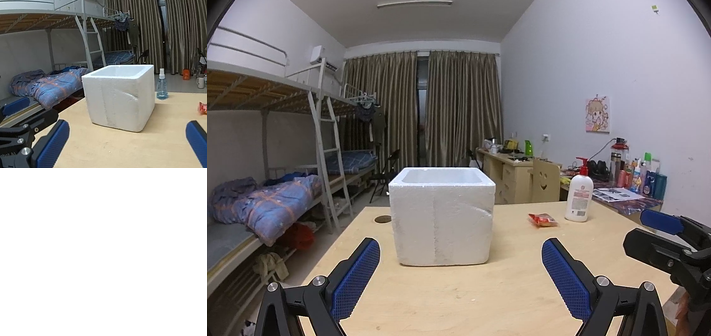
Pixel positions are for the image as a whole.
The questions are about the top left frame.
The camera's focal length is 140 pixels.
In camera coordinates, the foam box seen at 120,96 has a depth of 0.36 m.
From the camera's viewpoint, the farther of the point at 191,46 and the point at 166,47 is the point at 166,47.
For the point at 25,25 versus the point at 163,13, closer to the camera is the point at 25,25.
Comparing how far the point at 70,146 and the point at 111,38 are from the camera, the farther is the point at 111,38.
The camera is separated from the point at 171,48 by 3.23 m.
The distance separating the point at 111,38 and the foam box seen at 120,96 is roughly 4.02 m.
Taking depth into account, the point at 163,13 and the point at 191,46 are 1.22 m apart.
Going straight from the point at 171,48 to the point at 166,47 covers 0.31 m.
